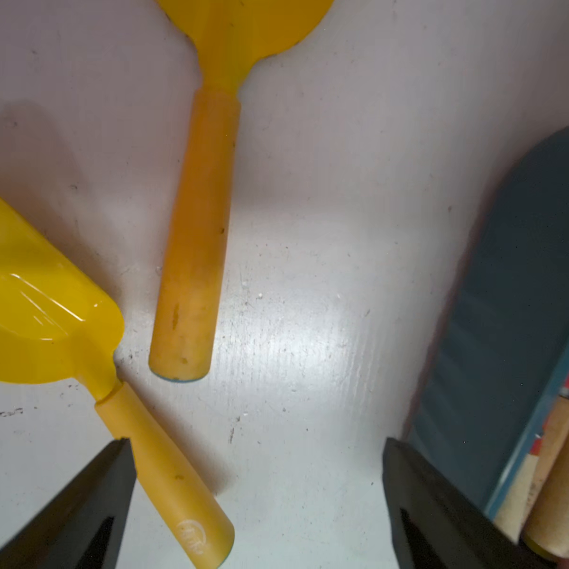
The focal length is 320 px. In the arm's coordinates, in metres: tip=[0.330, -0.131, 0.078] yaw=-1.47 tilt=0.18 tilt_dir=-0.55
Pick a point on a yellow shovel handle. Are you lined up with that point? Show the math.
Yellow shovel handle: at (179, 494)
Going straight down, the gripper lands at: (240, 341)
Error right in the image ≈ -0.033 m
Error up in the image ≈ -0.065 m
Image right, in the arm's axes = (cos(yaw), sin(yaw)) = (cos(-1.47), sin(-1.47)) = (0.101, -0.995)
Image up, in the arm's axes = (-sin(yaw), cos(yaw)) = (0.995, 0.101)
Move = error right · image right + error up · image up = -0.033 · (0.101, -0.995) + (-0.065) · (0.995, 0.101) = (-0.068, 0.026) m
Goal = tip + move = (0.330, -0.131) + (-0.068, 0.026) = (0.262, -0.105) m
Distance to move = √((-0.068)² + 0.026²) = 0.073 m
Lined up (within 0.02 m)? 0.073 ≥ 0.02, so no
